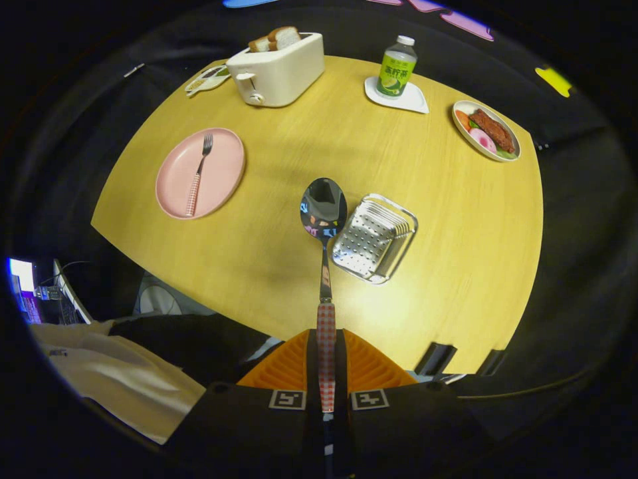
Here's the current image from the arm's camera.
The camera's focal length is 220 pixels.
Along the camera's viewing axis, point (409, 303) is 12 inches out.
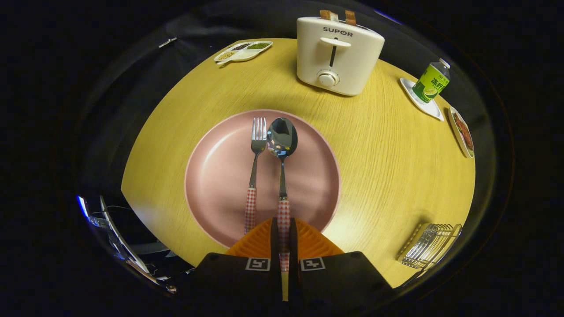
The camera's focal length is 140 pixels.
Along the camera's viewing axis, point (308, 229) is 5 inches out.
